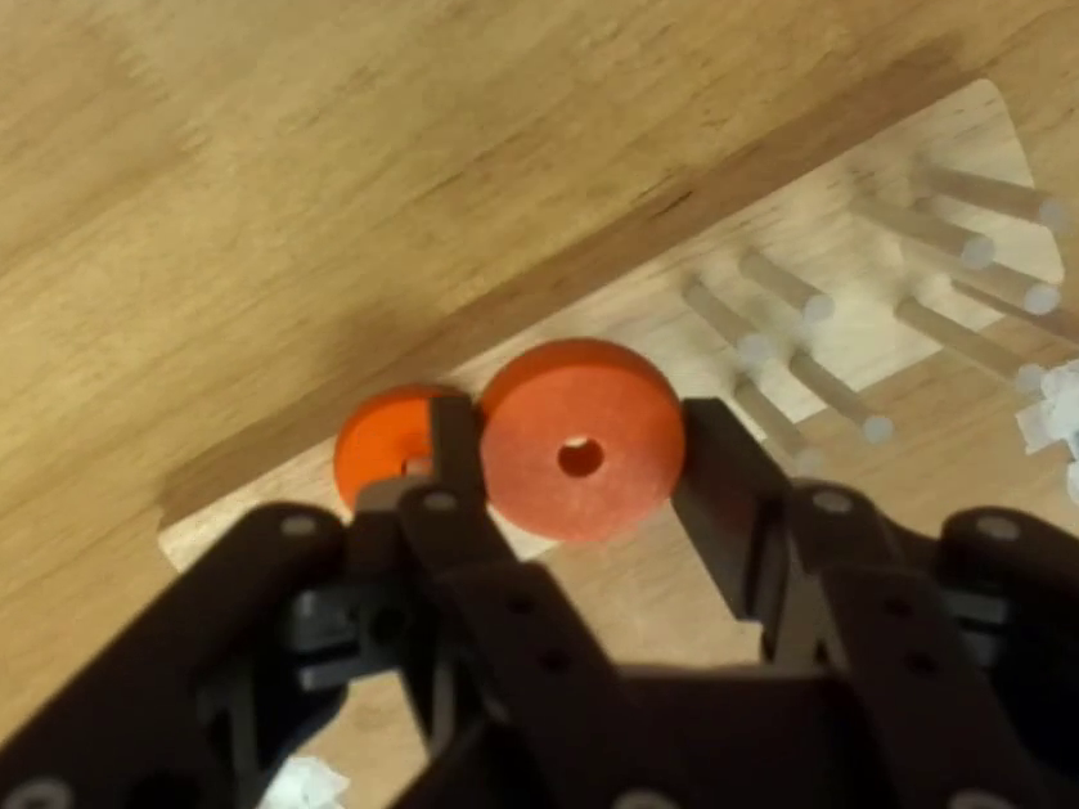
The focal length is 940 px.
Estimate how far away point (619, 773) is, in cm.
7.2
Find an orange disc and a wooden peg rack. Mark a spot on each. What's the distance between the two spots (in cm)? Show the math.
Orange disc: at (583, 414), depth ≈ 15.7 cm
Wooden peg rack: at (850, 332), depth ≈ 21.5 cm
Difference in the image plane ≈ 7.3 cm
Depth difference = 21.5 − 15.7 = 5.8 cm
Distance = √(difference in the image plane² + depth difference²) = √(7.3² + 5.8²) = 9.3 cm
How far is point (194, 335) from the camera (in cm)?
22.5
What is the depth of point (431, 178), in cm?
21.4
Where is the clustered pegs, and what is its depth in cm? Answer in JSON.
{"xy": [835, 396], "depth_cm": 19.8}
